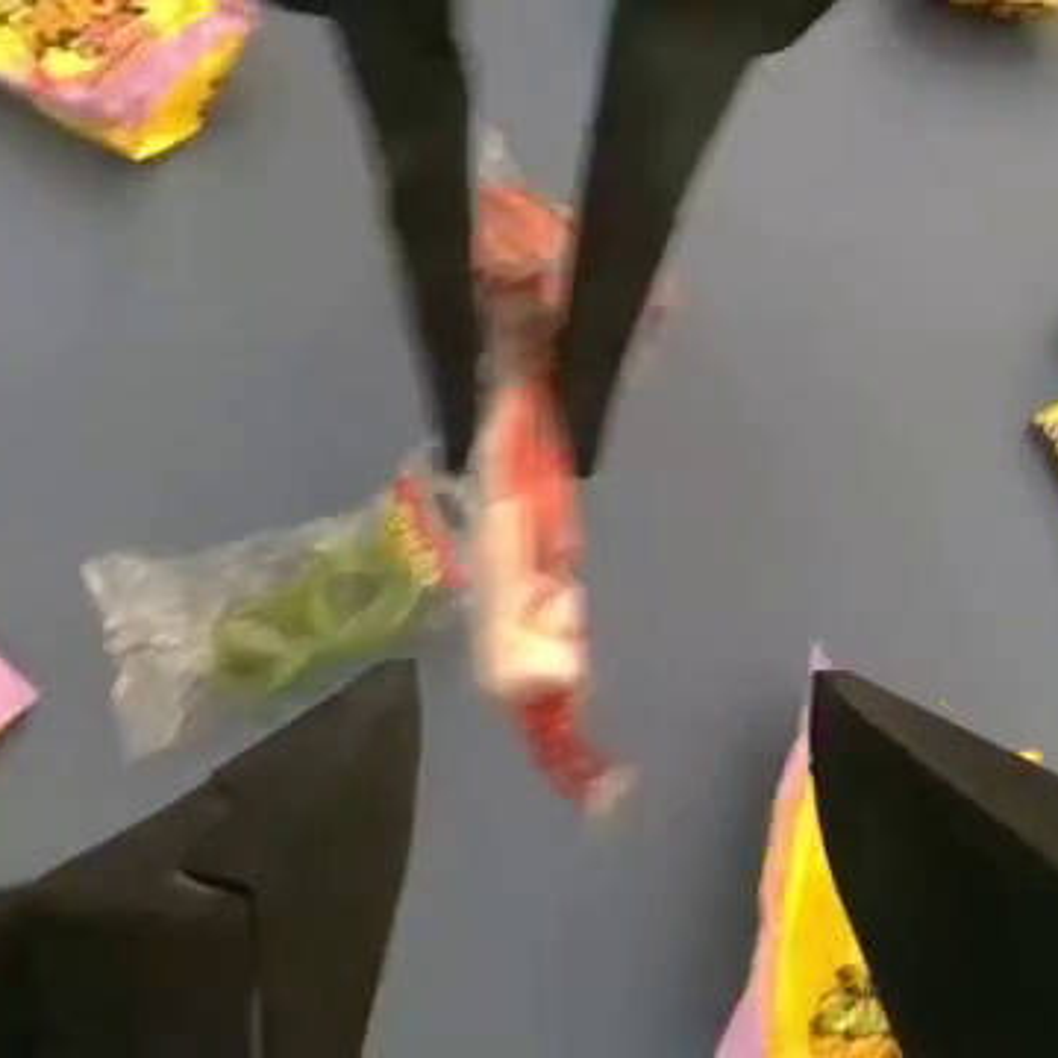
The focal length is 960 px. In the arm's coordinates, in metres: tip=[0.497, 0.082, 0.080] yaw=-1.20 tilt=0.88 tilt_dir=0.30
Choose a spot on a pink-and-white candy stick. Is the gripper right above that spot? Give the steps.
Pink-and-white candy stick: at (524, 545)
Where the gripper would land: (554, 843)
Error right in the image ≈ -0.012 m
Error up in the image ≈ 0.015 m
Image right, in the arm's axes = (cos(yaw), sin(yaw)) = (cos(-1.20), sin(-1.20)) = (0.362, -0.932)
Image up, in the arm's axes = (-sin(yaw), cos(yaw)) = (0.932, 0.362)
Move = error right × image right + error up × image up = -0.012 × (0.362, -0.932) + 0.015 × (0.932, 0.362) = (0.010, 0.017) m
New position = tip + move = (0.497, 0.082) + (0.010, 0.017) = (0.507, 0.099) m
Distance to move = √(0.010² + 0.017²) = 0.01972 m
Lined up (within 0.02 m)? 0.01972 < 0.02, so yes
